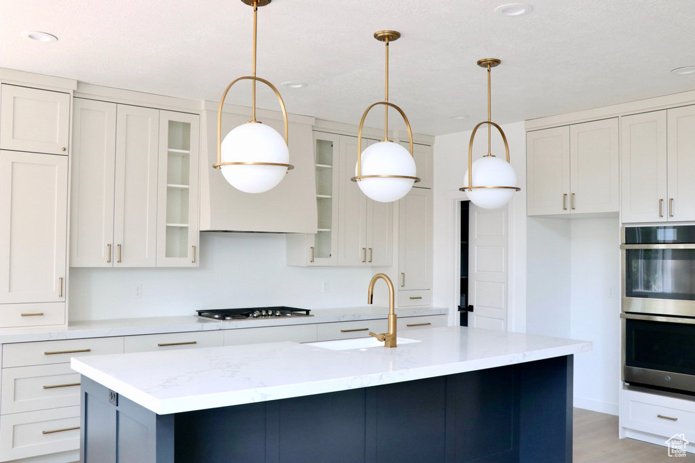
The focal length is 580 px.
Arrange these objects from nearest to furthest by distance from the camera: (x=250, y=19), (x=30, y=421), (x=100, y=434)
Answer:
(x=100, y=434) < (x=250, y=19) < (x=30, y=421)

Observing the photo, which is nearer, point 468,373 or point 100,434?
point 100,434

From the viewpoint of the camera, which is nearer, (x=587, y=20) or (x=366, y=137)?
(x=587, y=20)

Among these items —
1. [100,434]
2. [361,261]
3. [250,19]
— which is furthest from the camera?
[361,261]

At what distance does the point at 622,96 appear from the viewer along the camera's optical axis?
418cm

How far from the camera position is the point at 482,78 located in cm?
375

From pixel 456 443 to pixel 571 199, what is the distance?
2.54 metres

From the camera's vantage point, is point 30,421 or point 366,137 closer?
point 30,421

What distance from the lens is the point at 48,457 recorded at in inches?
145

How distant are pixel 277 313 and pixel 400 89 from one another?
1976mm

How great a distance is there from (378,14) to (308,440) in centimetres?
195

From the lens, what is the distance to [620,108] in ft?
14.4

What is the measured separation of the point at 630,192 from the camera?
4.33 m

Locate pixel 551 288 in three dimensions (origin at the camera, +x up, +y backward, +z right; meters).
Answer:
(-0.51, -5.16, 1.81)

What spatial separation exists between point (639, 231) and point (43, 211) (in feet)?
13.6

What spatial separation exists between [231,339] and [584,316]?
314 centimetres

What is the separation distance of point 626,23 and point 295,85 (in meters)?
2.05

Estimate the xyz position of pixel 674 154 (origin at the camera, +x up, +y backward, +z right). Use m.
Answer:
(0.55, -4.09, 2.31)

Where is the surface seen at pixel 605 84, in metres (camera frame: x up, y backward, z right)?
(0.98, -3.87, 1.72)

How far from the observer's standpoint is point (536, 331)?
16.5 ft

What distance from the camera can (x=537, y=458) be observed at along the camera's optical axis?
10.6ft

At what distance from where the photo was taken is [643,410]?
4207 mm

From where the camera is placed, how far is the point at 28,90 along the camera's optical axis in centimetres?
368
